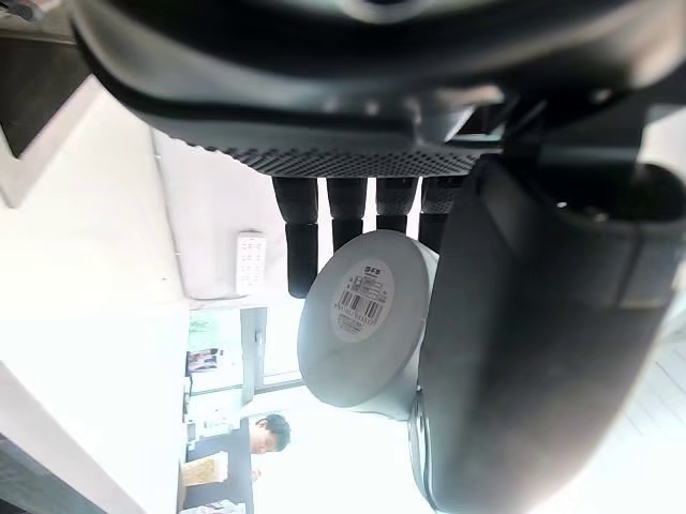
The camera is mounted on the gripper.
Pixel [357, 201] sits 14.6 cm from the camera.
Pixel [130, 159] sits 56.6 cm from the camera.
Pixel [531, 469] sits 6.1 cm from the camera.
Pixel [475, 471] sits 6.5 cm from the camera.
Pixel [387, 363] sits 10.4 cm from the camera.
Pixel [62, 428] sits 29.4 cm from the camera.
